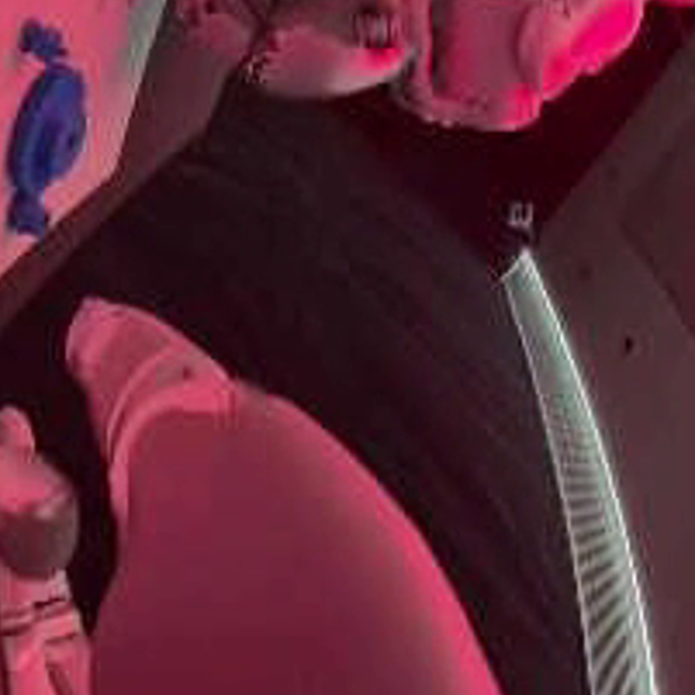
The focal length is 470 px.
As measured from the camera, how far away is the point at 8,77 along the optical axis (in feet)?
0.532

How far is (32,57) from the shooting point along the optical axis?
17.5 cm

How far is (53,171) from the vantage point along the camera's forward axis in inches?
8.40

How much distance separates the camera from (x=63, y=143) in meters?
0.214
